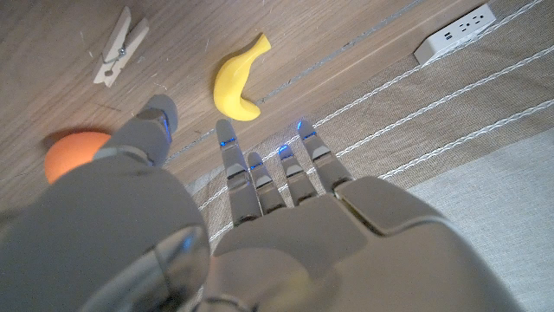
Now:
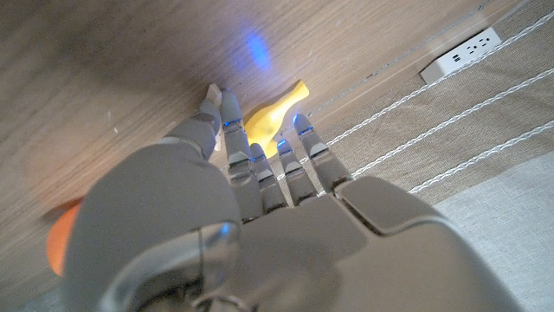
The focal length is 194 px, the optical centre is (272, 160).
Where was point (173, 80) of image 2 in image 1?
[132, 7]
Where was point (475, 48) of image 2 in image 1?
[468, 25]
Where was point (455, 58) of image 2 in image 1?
[447, 36]
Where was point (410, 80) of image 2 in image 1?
[404, 60]
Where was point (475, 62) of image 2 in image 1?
[471, 42]
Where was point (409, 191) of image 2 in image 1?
[397, 170]
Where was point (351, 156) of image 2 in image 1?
[341, 134]
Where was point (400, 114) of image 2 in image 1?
[391, 94]
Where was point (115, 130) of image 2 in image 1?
[90, 54]
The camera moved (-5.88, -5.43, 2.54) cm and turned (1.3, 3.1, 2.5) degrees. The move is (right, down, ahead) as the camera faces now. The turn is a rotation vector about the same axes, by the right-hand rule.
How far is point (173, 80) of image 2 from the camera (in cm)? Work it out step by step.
In image 1: (132, 7)
Lens distortion: small, but non-square pixels can throw off triangulation
Depth by eye: about 11.9 cm
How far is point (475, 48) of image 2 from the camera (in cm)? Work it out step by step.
In image 1: (468, 25)
Lens distortion: small, but non-square pixels can throw off triangulation
Depth by eye: about 45.7 cm
